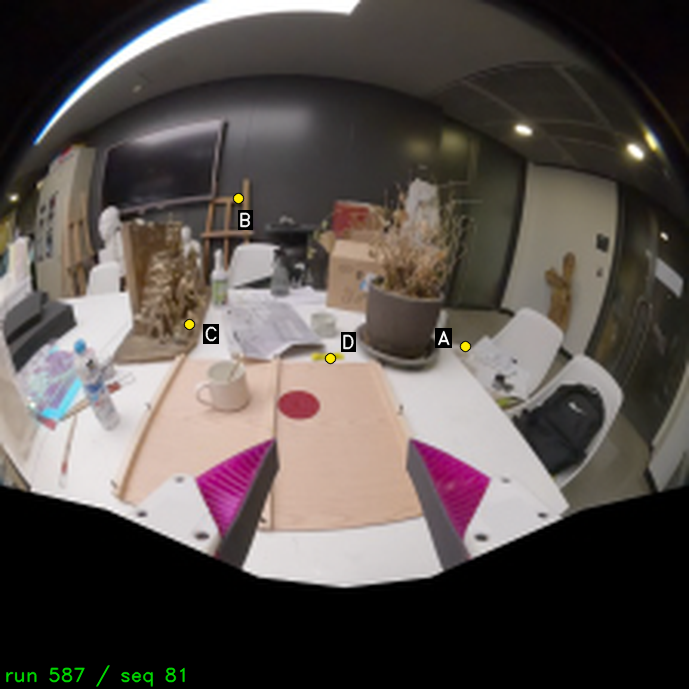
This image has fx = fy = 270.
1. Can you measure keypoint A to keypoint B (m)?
2.660 m
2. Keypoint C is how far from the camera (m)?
0.713 m
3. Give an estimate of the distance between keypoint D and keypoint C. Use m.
0.445 m
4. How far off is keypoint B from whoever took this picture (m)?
2.096 m
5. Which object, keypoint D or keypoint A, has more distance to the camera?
keypoint A
